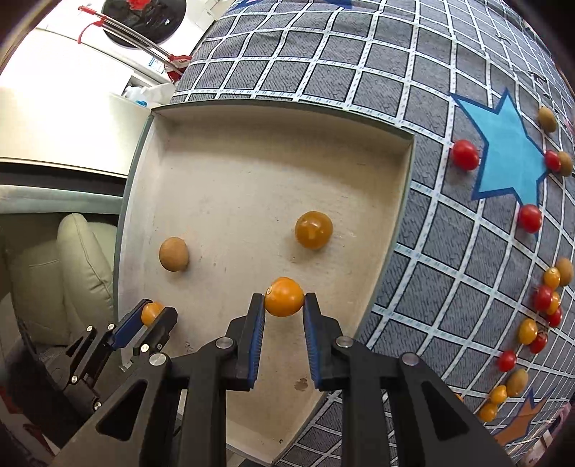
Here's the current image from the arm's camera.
Which is nearest the camera out of the small orange fruit located at column 284, row 295 and the brown fruit located at column 174, row 257?
When the small orange fruit located at column 284, row 295 and the brown fruit located at column 174, row 257 are compared by distance to the camera, the closer is the small orange fruit.
For a two-finger grasp, how wide is the small orange fruit located at column 284, row 295?
The real width of the small orange fruit located at column 284, row 295 is roughly 20 mm.
